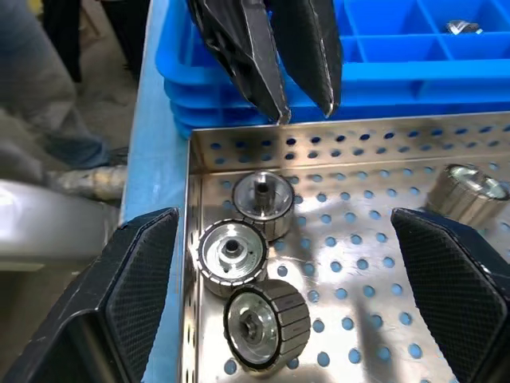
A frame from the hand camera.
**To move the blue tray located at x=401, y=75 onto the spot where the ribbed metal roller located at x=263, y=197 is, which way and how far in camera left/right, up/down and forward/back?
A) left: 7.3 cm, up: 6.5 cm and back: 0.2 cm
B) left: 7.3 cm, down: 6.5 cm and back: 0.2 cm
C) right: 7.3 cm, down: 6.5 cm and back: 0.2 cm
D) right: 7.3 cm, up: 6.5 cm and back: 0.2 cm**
B

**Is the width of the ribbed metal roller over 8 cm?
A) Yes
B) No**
B

